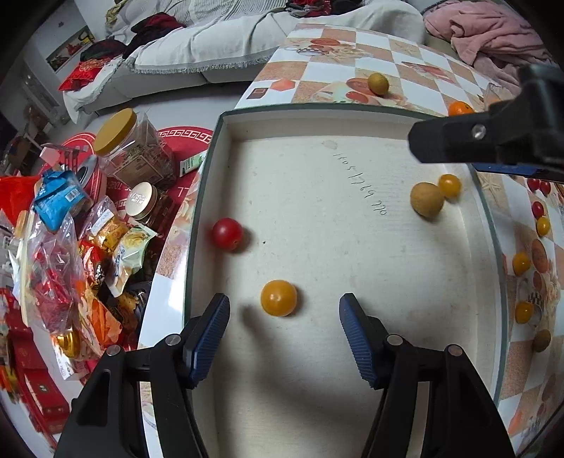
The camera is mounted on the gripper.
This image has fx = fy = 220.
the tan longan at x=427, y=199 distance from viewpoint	128 mm.
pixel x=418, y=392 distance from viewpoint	104 mm.
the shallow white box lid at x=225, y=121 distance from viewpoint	162 mm.
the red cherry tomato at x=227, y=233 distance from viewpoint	135 mm.
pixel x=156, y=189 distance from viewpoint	351 mm.
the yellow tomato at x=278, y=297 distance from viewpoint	118 mm.
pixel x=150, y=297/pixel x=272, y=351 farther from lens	Pixel x=150, y=297.
